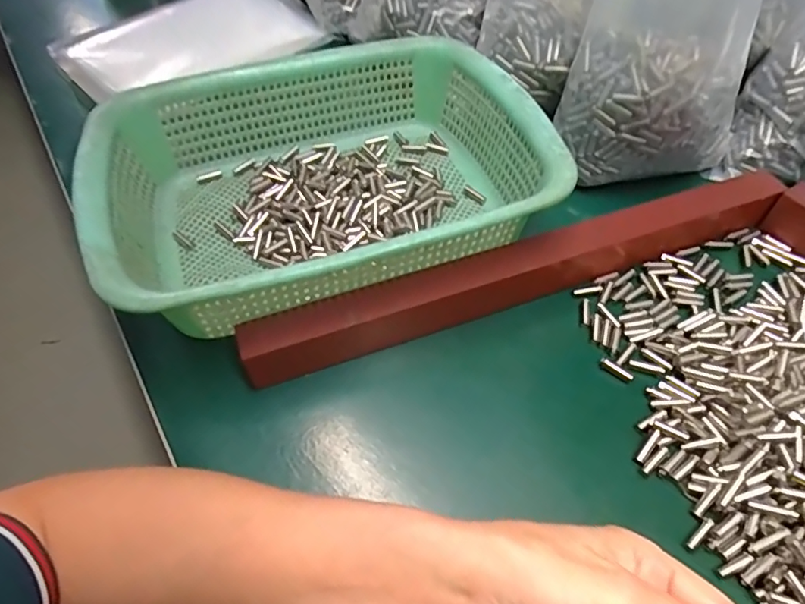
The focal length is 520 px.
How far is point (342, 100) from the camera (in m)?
0.320
